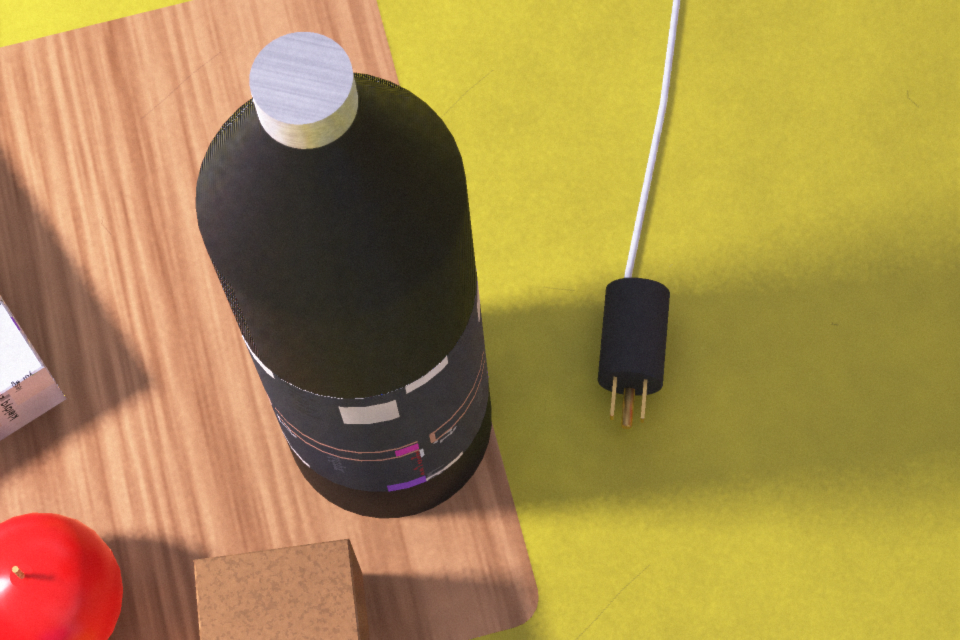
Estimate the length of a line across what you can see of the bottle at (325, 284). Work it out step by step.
True size ~ 8.7 cm
Edges: (237, 321), (470, 225)
Apparent size = sqrt((470 - 237)**2 + (321 - 225)**2) = 252 px
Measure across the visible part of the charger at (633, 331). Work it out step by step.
True size ~ 6.4 cm
Edges: (626, 428), (638, 278)
Apparent size = sqrt((638 - 626)**2 + (428 - 278)**2) = 150 px
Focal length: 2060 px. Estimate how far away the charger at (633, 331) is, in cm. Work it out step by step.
Depth = focal length * true size / apparent size = 2060 * 6.4 / 150 = 87.9 cm
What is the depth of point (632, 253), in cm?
90.3
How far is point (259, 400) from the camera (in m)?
0.888
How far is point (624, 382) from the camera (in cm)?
86.7
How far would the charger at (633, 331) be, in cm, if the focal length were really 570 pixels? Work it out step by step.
Depth = focal length * true size / apparent size = 570 * 6.4 / 150 = 24.3 cm
